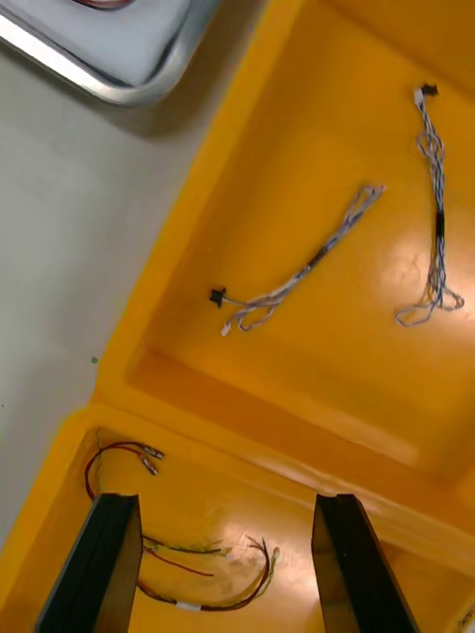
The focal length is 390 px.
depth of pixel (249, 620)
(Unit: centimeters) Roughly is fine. 36 centimeters from the camera.
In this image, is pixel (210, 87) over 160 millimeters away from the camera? Yep.
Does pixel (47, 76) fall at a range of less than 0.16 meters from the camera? Nope.
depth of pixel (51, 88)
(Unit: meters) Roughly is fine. Its depth is about 0.26 meters.
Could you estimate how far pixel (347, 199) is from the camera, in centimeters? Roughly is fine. Maybe 28 centimeters.
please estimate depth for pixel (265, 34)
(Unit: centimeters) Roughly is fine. Approximately 20 centimeters.
